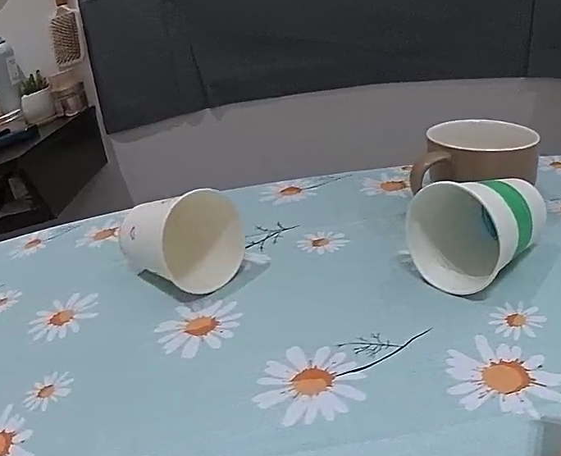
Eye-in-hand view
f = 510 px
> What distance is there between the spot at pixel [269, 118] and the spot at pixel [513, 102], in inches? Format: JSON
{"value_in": 20.6}
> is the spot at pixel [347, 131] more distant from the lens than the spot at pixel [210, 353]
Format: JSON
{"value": true}
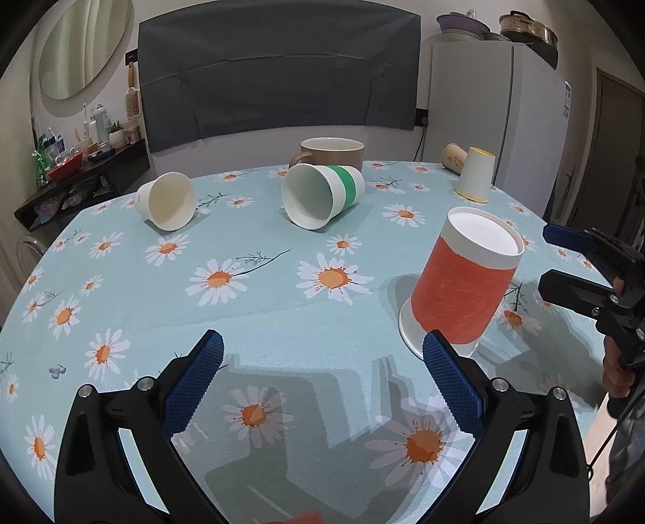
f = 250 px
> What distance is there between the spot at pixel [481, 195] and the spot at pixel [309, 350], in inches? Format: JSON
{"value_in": 16.1}
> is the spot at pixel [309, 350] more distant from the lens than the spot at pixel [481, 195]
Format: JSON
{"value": false}
